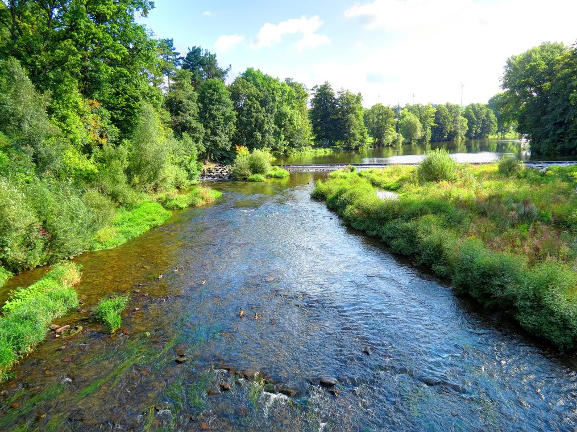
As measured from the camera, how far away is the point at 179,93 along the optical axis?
167ft

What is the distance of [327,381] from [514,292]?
24.2 ft

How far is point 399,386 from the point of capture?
27.6ft

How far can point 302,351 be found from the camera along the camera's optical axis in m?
9.95

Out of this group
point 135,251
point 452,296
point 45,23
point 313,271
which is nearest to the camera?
point 452,296

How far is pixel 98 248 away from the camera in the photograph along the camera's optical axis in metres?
18.9

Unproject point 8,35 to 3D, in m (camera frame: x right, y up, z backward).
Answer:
(-21.82, 14.08, -23.72)

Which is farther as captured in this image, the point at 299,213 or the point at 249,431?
the point at 299,213

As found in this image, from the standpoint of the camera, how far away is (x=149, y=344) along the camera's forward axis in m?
10.4

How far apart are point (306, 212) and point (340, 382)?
20.4m

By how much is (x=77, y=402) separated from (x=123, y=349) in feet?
6.90

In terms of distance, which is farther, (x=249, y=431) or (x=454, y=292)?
(x=454, y=292)

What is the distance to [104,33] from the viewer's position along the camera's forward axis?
85.5ft

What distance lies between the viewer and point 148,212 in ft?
86.4

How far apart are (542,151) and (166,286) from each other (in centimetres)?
6558

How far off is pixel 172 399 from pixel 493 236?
1618 centimetres

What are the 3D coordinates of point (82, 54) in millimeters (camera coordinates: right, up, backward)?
(-16967, 13280, -25030)

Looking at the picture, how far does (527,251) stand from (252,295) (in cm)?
1228

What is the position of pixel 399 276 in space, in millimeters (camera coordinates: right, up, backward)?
(5498, -2999, -14977)

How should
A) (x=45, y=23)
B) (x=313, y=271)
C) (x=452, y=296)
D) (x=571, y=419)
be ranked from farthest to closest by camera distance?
(x=45, y=23) → (x=313, y=271) → (x=452, y=296) → (x=571, y=419)

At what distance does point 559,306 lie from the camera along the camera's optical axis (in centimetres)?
931

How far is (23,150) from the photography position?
58.4 feet
